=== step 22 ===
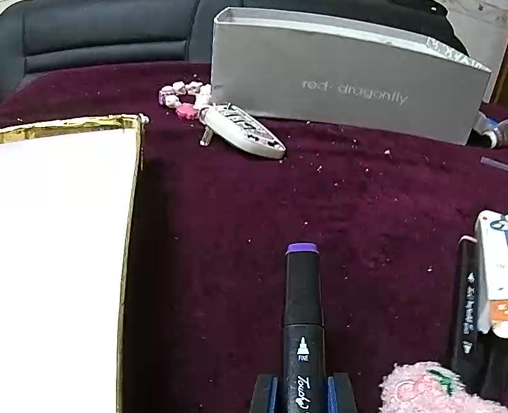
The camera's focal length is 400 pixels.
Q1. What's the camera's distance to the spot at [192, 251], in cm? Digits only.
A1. 22.9

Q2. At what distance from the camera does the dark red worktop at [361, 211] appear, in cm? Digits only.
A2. 27.5

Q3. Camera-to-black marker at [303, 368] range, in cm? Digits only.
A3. 10.6

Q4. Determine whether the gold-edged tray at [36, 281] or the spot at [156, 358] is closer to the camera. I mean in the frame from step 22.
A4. spot at [156, 358]

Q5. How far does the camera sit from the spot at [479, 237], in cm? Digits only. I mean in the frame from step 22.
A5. 23.6

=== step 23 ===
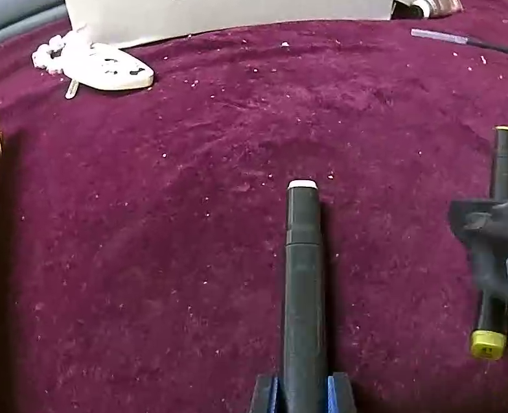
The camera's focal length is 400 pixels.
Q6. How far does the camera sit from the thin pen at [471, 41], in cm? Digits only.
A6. 31.4

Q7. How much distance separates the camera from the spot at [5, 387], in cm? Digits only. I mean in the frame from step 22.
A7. 14.2

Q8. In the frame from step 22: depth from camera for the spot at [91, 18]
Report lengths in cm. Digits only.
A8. 119.0

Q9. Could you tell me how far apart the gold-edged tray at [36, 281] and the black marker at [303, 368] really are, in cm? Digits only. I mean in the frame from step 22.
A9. 16.5

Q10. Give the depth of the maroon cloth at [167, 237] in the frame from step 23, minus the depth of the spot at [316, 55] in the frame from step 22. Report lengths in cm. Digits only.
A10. -18.8

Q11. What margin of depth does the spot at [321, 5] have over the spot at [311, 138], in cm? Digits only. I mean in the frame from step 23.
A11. 11.3

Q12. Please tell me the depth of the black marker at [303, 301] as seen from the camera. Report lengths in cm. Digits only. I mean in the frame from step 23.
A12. 12.7

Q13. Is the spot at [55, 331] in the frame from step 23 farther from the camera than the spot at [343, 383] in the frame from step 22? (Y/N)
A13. Y

